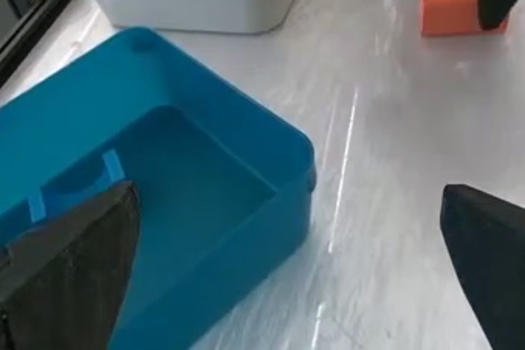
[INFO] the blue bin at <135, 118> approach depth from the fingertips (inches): 10.3
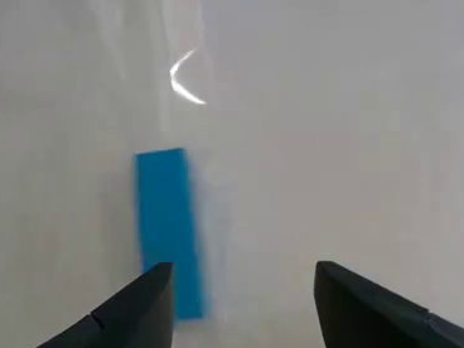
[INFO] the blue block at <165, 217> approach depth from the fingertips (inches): 2.3
